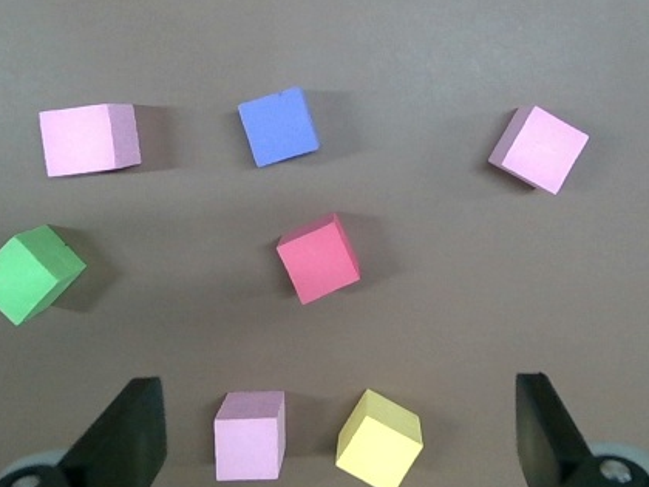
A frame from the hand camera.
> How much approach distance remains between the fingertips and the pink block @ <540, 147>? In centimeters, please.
38.8 centimeters
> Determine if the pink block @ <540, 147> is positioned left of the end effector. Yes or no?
no
